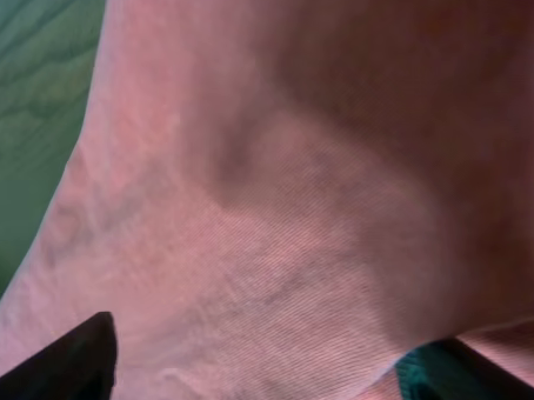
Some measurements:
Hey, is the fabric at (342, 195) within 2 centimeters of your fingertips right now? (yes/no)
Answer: no
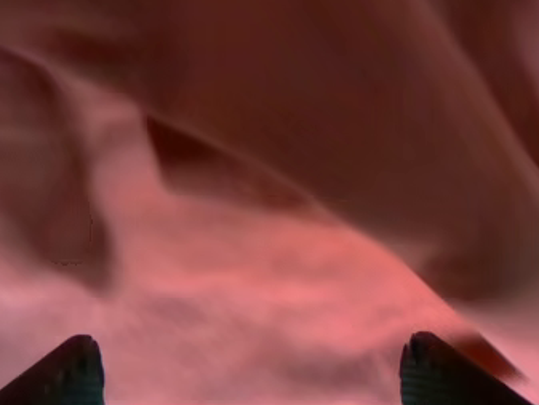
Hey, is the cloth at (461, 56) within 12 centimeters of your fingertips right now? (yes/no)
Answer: yes
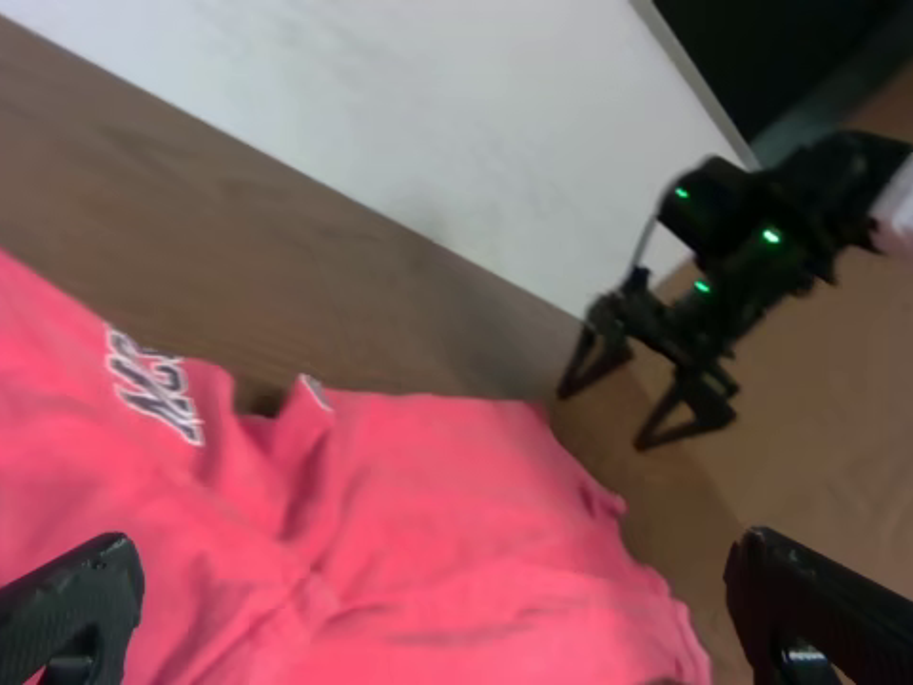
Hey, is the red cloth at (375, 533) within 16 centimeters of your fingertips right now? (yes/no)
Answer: no
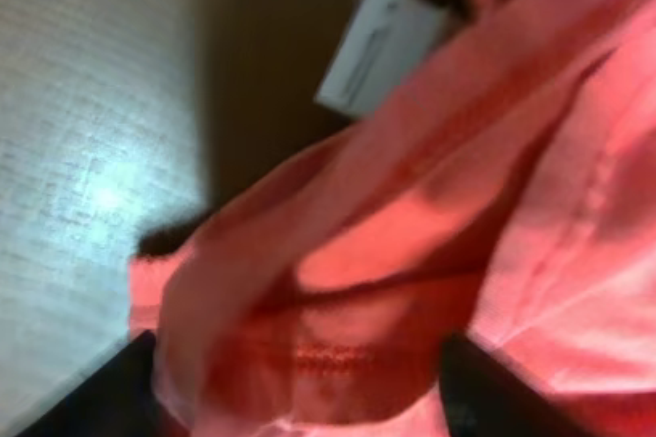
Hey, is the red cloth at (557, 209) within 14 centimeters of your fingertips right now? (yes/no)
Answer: yes
